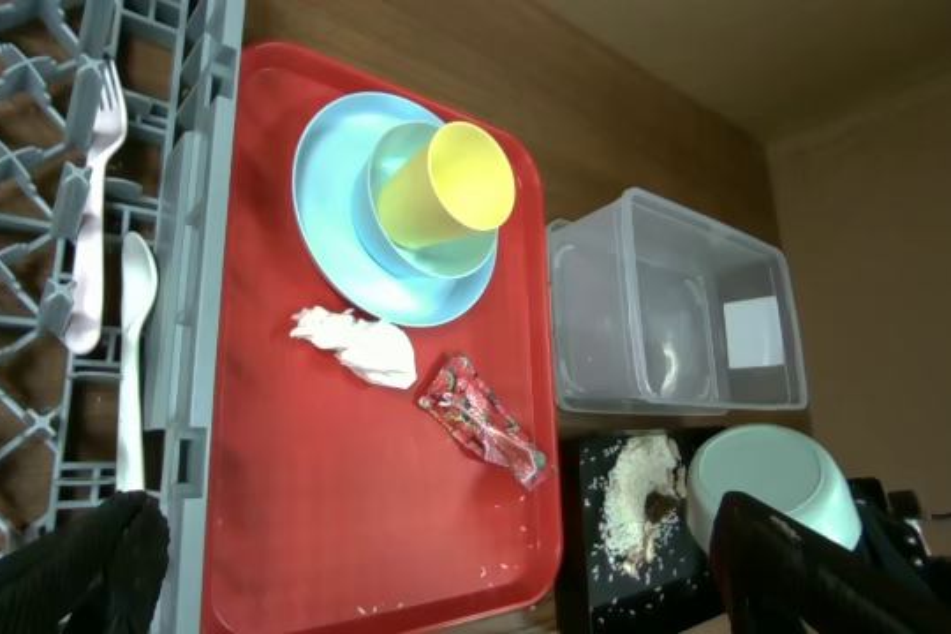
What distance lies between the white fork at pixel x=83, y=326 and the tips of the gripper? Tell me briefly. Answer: Distance is 26.0 cm.
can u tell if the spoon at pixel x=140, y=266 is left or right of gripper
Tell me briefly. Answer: Left, as far as I can tell.
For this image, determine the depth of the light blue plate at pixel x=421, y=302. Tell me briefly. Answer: Depth: 44.0 cm.
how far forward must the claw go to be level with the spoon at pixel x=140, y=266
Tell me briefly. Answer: Estimated 21.4 cm.
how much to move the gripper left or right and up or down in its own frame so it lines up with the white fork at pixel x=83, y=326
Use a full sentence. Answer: The gripper should go 17.7 cm to the left and 5.6 cm down.
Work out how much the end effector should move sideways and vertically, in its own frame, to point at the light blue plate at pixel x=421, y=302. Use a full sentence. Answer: The gripper should go 1.4 cm to the left and 11.0 cm down.
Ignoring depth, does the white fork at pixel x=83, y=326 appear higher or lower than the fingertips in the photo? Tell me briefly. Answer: The white fork at pixel x=83, y=326 is higher in the photo.
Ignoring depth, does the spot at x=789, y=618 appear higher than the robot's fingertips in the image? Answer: No.
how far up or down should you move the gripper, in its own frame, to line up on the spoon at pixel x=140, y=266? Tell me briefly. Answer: Shift 3.7 cm down.
